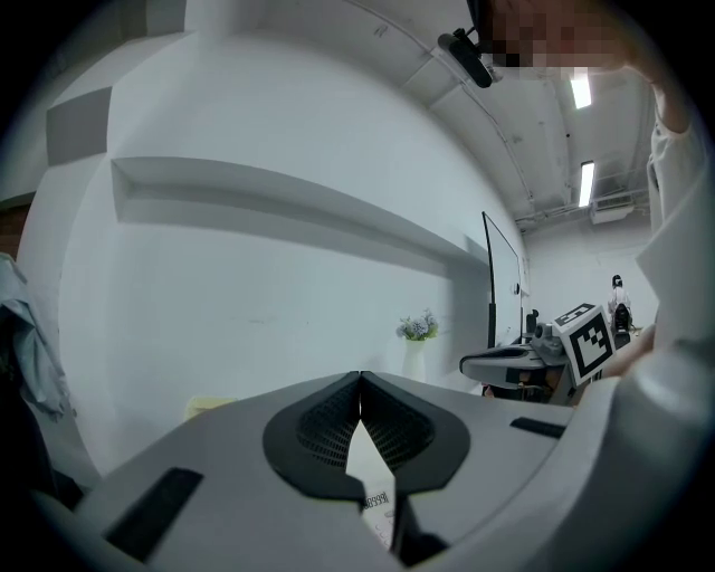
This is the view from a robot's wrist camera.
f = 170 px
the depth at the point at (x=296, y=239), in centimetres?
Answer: In this image, the depth of the point at (x=296, y=239) is roughly 58.0 centimetres.
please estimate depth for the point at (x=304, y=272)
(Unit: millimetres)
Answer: The camera is separated from the point at (x=304, y=272) by 587 millimetres.
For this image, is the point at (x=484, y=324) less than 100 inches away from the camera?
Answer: Yes
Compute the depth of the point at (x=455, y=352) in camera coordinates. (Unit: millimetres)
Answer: The point at (x=455, y=352) sits 1061 millimetres from the camera.
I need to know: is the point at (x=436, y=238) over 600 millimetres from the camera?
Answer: Yes
